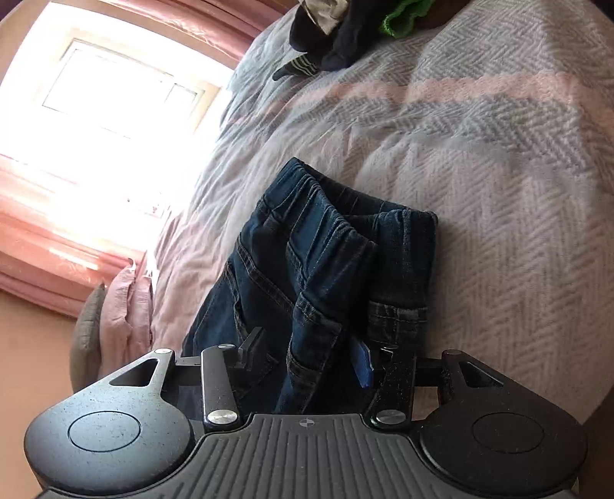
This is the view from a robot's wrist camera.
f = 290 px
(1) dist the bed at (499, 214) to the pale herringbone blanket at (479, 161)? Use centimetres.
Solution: Approximately 3.5 cm
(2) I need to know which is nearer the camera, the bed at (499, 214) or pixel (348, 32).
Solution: The bed at (499, 214)
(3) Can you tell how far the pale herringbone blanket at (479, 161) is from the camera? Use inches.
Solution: Approximately 4.6 in
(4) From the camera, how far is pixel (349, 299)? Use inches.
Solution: Approximately 4.5 in
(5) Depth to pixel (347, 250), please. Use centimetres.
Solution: Approximately 11.6 cm
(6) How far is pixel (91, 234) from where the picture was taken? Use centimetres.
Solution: Approximately 145.5 cm
